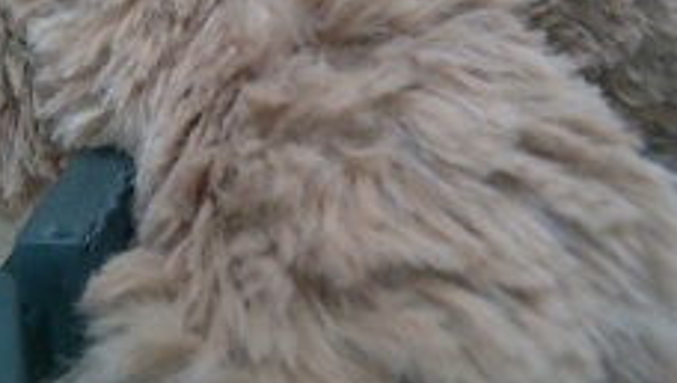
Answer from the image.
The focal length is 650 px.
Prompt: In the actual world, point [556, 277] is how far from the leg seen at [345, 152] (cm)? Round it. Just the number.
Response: 2

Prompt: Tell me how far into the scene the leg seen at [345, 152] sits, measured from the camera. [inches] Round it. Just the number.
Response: 3

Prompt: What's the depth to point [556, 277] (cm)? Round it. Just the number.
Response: 6

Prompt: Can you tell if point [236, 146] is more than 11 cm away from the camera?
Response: No.

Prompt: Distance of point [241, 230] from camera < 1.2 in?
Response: No.

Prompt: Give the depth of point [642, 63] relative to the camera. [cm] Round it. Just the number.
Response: 13

